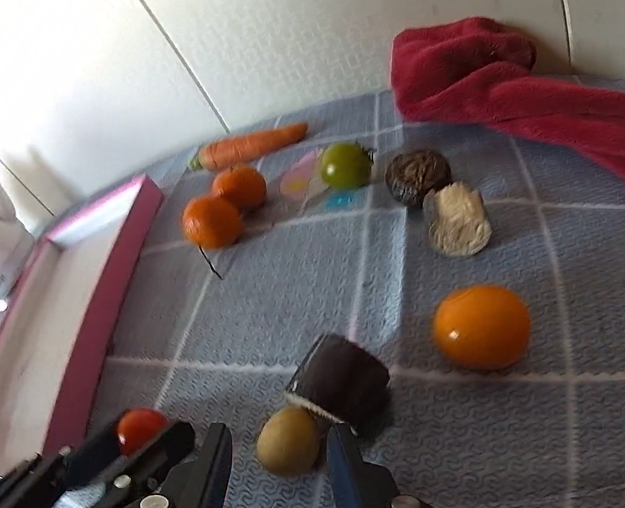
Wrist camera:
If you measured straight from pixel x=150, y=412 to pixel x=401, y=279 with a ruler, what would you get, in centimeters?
14.3 cm
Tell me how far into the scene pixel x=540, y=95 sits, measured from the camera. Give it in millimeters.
195 mm
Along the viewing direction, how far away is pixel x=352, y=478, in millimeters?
86 mm
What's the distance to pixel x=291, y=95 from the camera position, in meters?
0.381 m
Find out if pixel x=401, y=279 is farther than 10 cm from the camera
Yes
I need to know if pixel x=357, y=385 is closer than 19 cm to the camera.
Yes
